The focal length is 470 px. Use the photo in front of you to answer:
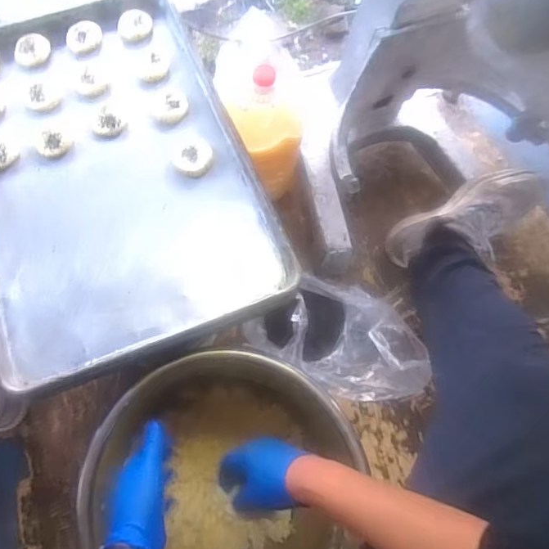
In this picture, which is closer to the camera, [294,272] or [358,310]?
[294,272]

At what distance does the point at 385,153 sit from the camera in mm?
1059

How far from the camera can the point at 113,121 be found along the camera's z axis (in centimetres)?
70.0

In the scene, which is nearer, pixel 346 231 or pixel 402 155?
pixel 346 231

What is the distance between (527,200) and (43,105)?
2.902 feet

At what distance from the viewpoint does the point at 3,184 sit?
2.072ft

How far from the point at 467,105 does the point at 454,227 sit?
386 millimetres

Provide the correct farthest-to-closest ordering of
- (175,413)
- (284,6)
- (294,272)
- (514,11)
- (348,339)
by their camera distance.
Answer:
(284,6)
(348,339)
(175,413)
(294,272)
(514,11)

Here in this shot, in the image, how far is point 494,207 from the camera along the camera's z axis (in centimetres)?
89.0

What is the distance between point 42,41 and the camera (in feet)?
2.334

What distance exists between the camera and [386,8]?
70.1 cm

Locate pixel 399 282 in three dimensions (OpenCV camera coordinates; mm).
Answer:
(242, 11, 981)

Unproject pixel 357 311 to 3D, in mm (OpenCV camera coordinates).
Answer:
(150, 64, 927)

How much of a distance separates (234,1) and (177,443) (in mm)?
1971

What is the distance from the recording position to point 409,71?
0.810m

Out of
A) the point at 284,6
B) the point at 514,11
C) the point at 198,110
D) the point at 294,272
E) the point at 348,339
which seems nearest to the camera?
the point at 514,11

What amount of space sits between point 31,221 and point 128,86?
0.275 meters

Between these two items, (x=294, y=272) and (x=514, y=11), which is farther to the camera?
(x=294, y=272)

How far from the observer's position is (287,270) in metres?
0.633

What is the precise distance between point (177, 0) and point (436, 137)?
170.8cm

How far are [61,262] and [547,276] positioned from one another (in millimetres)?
926

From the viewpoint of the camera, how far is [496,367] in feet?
2.146

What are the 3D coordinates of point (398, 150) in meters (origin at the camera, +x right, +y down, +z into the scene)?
(0.263, -0.272, 1.039)
